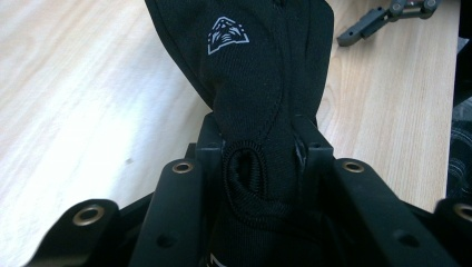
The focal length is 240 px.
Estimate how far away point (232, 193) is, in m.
0.084
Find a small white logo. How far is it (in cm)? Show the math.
Position in the image: (226, 35)
Edge pixels: (208, 37), (242, 27)
Apparent span = √((242 − 208)² + (37 − 27)²) = 35 px
Real span ≈ 1.5 cm
Depth = focal length × real span / apparent span = 240 × 1.5 / 35 = 10.3 cm
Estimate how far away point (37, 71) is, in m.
0.182
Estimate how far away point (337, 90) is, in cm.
21.4
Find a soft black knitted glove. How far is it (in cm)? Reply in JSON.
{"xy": [248, 47], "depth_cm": 9.8}
